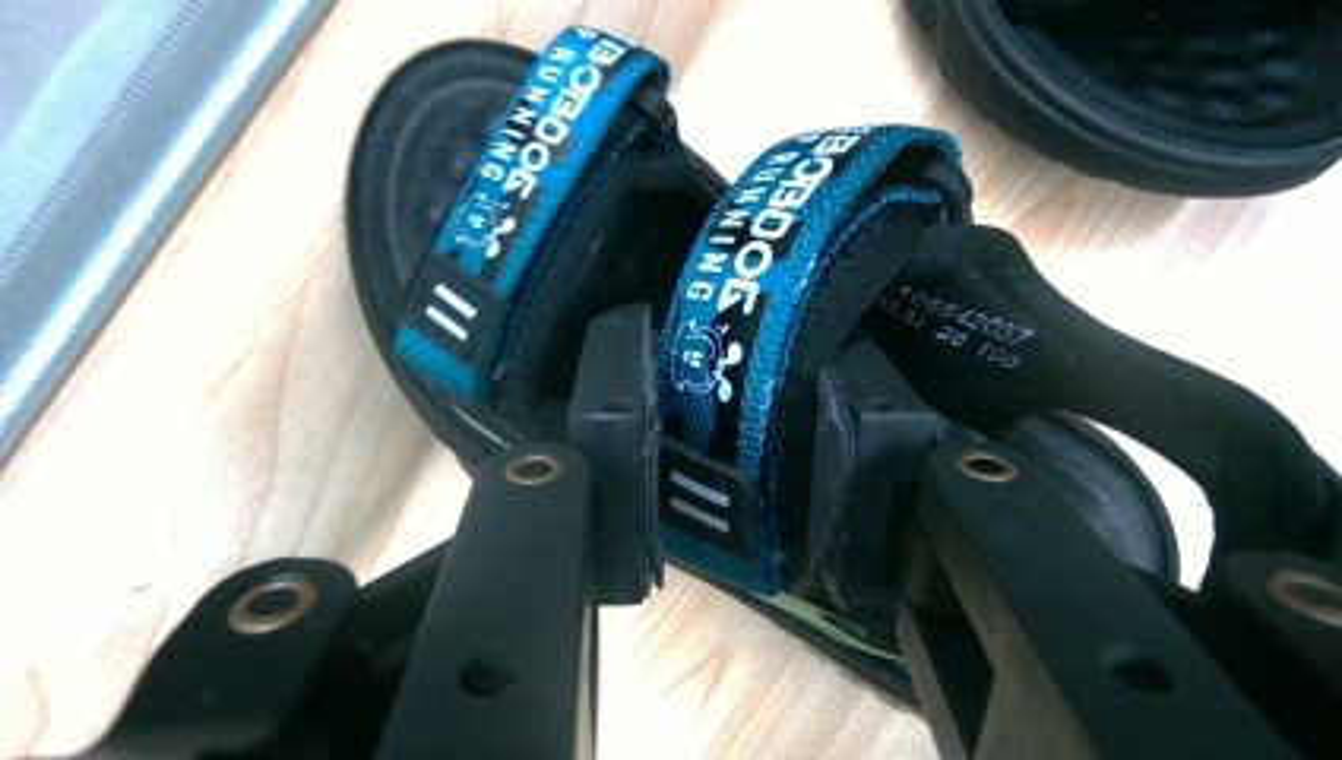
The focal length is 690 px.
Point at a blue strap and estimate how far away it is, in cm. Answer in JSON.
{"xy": [552, 147], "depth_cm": 12.4}
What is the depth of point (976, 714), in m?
0.068
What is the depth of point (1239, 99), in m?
0.139
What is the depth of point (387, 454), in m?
0.165
